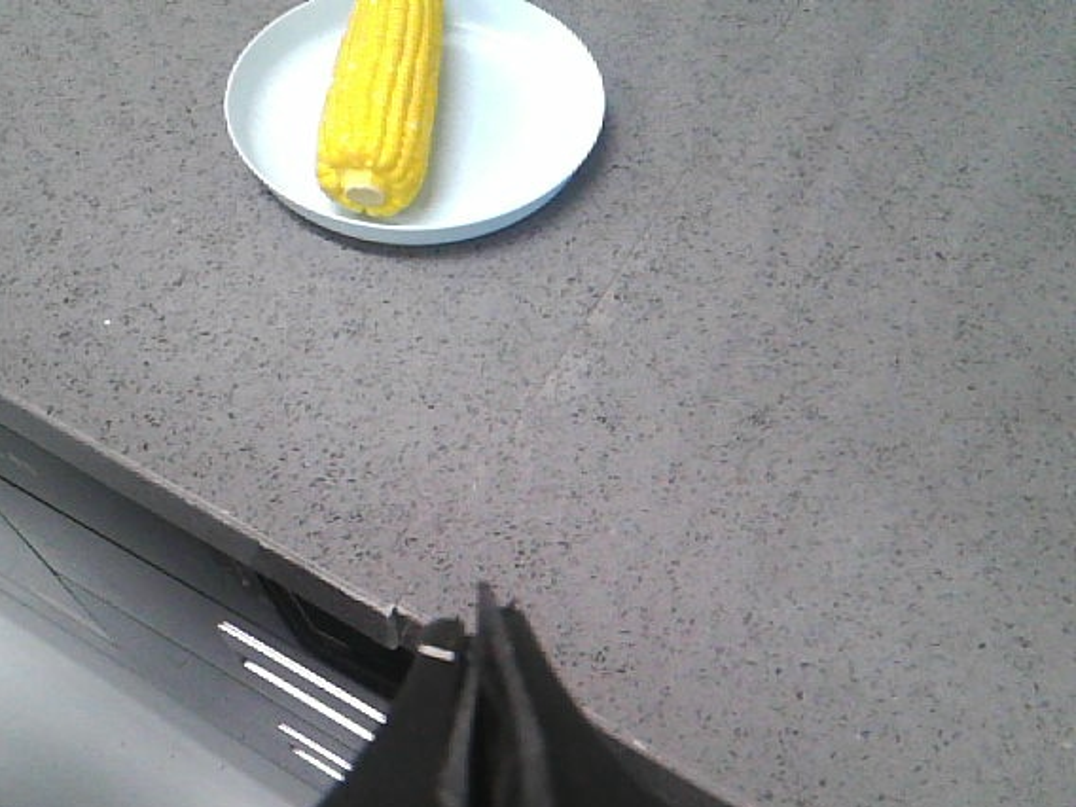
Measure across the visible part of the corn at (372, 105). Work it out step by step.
Physical span ≈ 5.0 cm
Endpoints: (326, 100), (435, 112)
Span in pixels = sqrt((435 - 326)^2 + (112 - 100)^2) = 110 px
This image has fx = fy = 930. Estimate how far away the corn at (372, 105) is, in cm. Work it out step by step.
Depth = focal length * physical span / span in pixels = 930 * 5.0 / 110 = 42.3 cm
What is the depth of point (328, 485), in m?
0.36
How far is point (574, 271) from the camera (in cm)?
42.5
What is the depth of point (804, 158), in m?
0.47
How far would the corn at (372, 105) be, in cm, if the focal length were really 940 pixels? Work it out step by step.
Depth = focal length * physical span / span in pixels = 940 * 5.0 / 110 = 42.7 cm
